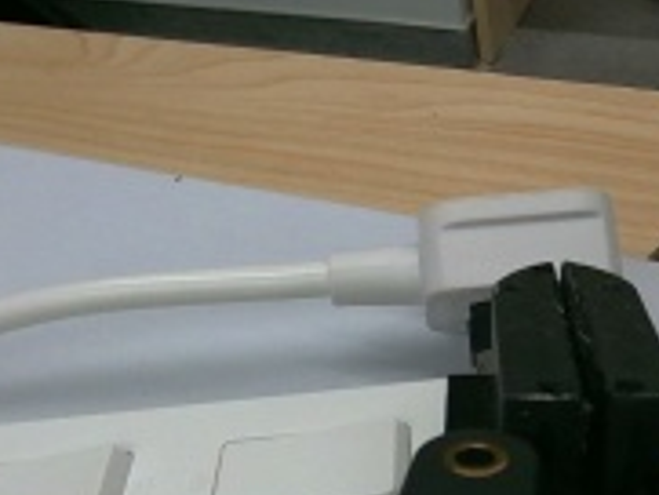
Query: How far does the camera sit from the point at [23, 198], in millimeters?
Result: Somewhere near 241 millimeters.
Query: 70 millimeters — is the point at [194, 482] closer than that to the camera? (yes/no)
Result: No.
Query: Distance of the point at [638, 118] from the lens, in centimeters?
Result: I'd estimate 24.1 centimeters.
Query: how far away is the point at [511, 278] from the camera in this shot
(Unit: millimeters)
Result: The camera is 103 millimeters from the point at [511, 278].
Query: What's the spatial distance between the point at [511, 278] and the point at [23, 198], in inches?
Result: That's roughly 6.9 inches.
